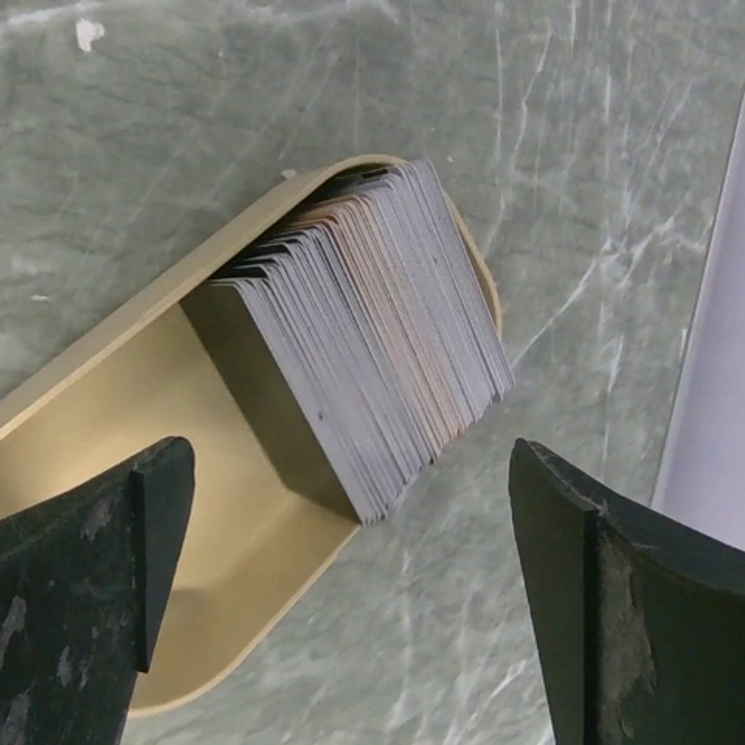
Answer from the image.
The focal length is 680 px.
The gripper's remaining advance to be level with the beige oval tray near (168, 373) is 0.064 m.
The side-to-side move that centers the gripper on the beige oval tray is 0.065 m left.
